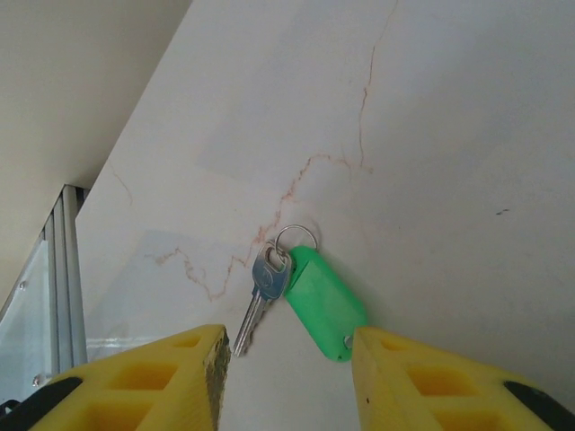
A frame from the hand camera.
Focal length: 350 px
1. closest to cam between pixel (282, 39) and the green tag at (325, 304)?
The closer one is the green tag at (325, 304).
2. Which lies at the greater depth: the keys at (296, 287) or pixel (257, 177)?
Pixel (257, 177).
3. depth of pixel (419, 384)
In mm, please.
Pixel (419, 384) sits about 72 mm away.
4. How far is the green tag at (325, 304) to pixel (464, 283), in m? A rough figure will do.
They're about 0.05 m apart.
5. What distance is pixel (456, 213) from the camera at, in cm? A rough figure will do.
Depth: 10 cm.
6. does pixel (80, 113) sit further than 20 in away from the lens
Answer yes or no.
no
